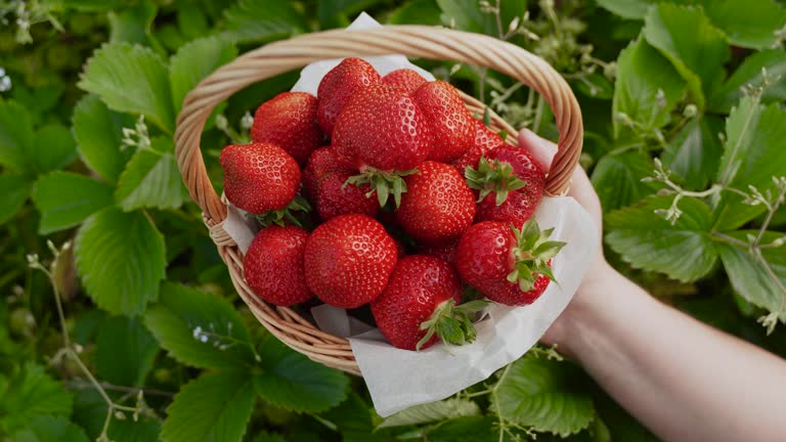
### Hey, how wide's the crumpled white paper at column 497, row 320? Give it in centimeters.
17.7 centimeters

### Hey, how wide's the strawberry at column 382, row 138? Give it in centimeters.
4.8 centimeters, roughly.

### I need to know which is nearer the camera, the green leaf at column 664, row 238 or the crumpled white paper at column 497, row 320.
The crumpled white paper, it seems.

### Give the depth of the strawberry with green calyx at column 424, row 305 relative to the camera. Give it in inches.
Roughly 18.0 inches from the viewpoint.

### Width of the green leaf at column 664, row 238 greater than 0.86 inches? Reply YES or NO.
YES

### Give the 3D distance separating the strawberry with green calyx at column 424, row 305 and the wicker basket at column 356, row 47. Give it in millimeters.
Approximately 131 millimeters.

